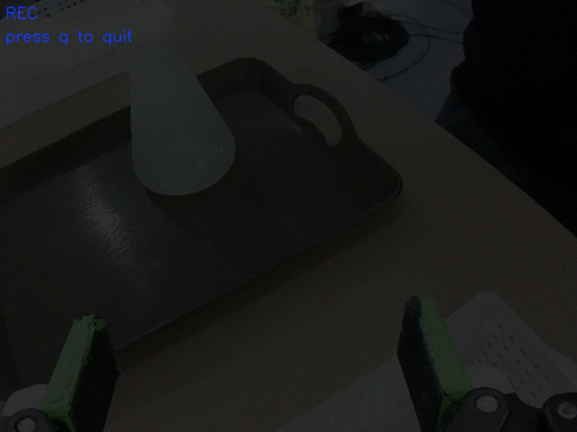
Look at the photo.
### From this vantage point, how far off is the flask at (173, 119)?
approximately 43.1 centimetres

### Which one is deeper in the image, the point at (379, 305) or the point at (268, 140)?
the point at (268, 140)

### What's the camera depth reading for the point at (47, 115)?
approximately 61.4 centimetres

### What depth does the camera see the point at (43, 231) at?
approximately 47.7 centimetres

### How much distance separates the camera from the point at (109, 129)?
approximately 54.6 centimetres

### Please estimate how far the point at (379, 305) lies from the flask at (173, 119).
approximately 23.2 centimetres

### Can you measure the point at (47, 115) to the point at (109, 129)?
approximately 13.8 centimetres

